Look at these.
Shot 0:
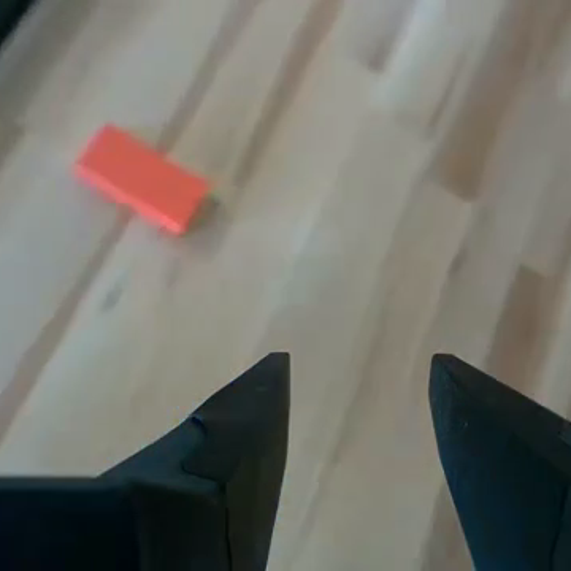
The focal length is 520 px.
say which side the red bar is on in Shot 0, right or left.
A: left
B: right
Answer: A
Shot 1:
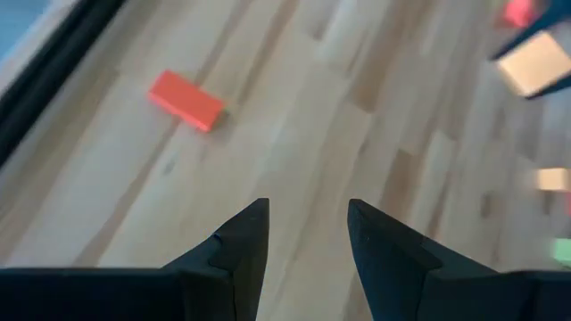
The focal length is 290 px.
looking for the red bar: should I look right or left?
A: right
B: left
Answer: B
